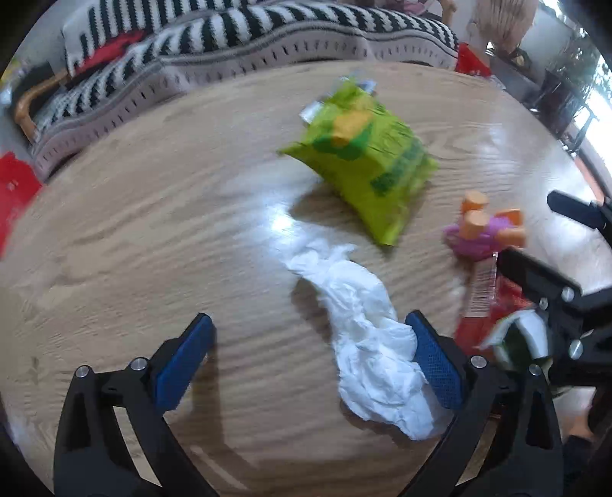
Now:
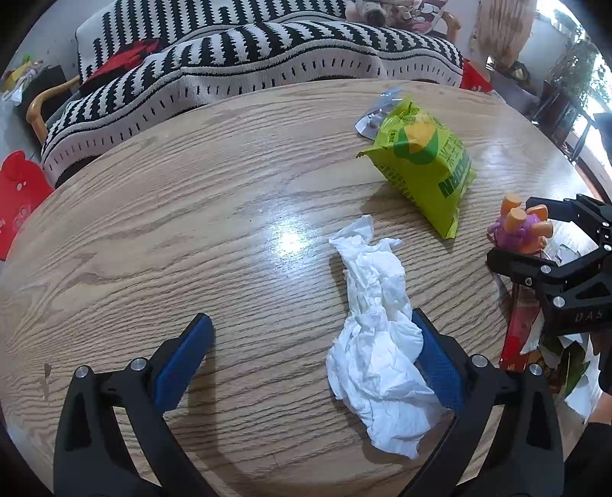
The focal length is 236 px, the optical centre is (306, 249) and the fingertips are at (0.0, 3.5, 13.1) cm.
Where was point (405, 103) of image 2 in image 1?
[347, 87]
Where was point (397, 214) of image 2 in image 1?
[333, 214]
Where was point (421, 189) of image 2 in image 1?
[353, 188]
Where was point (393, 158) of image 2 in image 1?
[316, 153]
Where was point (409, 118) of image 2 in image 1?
[348, 105]
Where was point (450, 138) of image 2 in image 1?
[393, 128]
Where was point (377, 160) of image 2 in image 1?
[302, 159]
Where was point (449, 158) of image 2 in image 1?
[387, 151]
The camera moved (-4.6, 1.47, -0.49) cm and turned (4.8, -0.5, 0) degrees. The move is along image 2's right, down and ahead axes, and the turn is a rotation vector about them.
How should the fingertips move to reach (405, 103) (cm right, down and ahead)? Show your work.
Match in image 1: (347, 87)
Lens distortion: too large to triangulate
Estimated depth: about 13.9 cm
Right of the camera: about 7.4 cm
Down from the camera: about -10.9 cm
Offset = (right, down, depth) - fingertips = (7.4, -10.9, 13.9) - (0.0, 3.5, 13.1) = (7.4, -14.4, 0.8) cm
Would closing now pinch that exact spot? no
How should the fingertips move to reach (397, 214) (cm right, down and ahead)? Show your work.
Match in image 1: (333, 214)
Lens distortion: too large to triangulate
Estimated depth: about 15.1 cm
Right of the camera: about 6.2 cm
Down from the camera: about -2.4 cm
Offset = (right, down, depth) - fingertips = (6.2, -2.4, 15.1) - (0.0, 3.5, 13.1) = (6.2, -5.9, 2.0) cm
Would closing now pinch that exact spot? no
